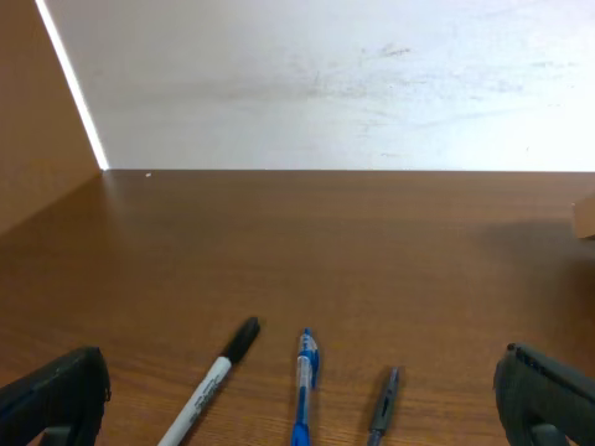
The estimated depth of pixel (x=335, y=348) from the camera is 32.1 cm.
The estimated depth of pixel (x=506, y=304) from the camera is 34.3 cm.
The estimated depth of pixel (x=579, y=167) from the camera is 54.6 cm.
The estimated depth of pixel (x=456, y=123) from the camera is 55.7 cm.
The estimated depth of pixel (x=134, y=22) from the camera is 59.9 cm.
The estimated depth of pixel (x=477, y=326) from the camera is 32.4 cm.
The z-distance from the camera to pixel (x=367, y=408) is 27.2 cm.
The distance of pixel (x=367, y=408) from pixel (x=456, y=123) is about 42.8 cm.
